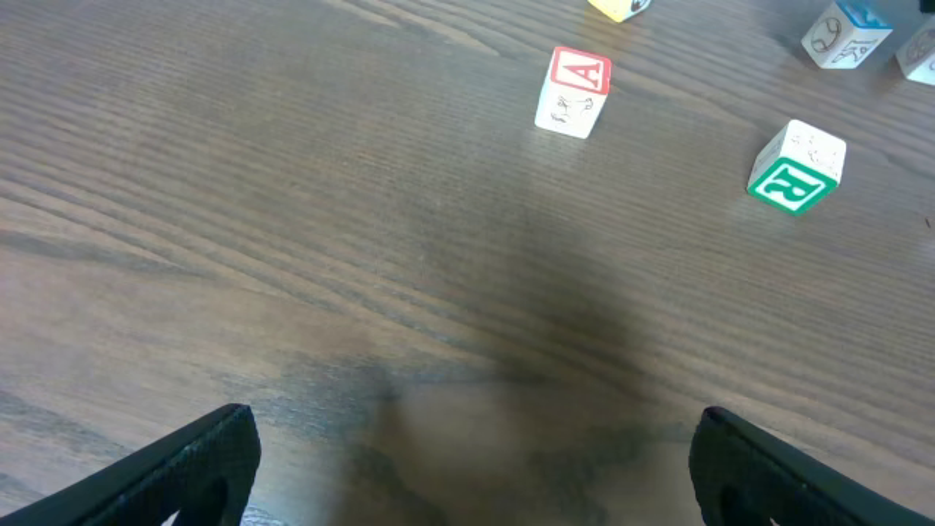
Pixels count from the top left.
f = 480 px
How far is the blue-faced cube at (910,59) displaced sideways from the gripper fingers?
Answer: Taken left-right from the claw, the blue-faced cube at (910,59) is located 0.304 metres to the right.
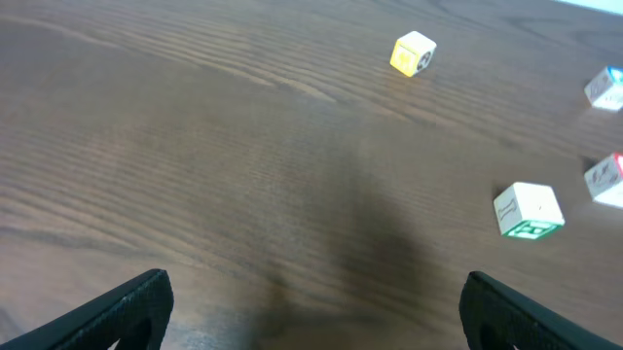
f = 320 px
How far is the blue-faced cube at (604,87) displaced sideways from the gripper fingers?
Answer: Taken left-right from the claw, the blue-faced cube at (604,87) is located 0.308 metres to the right.
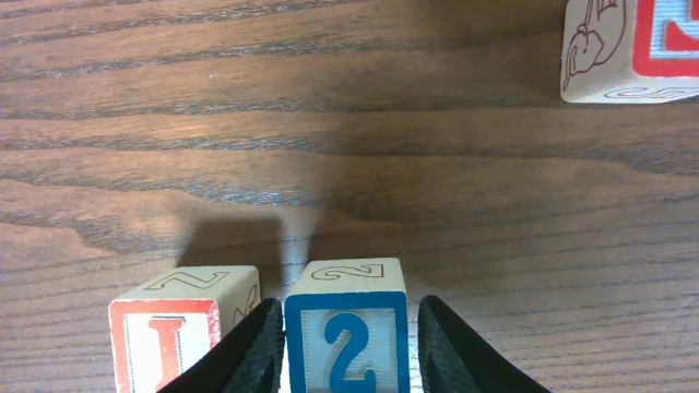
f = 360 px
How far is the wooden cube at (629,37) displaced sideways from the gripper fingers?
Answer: Taken left-right from the claw, the wooden cube at (629,37) is located 0.061 metres to the right.
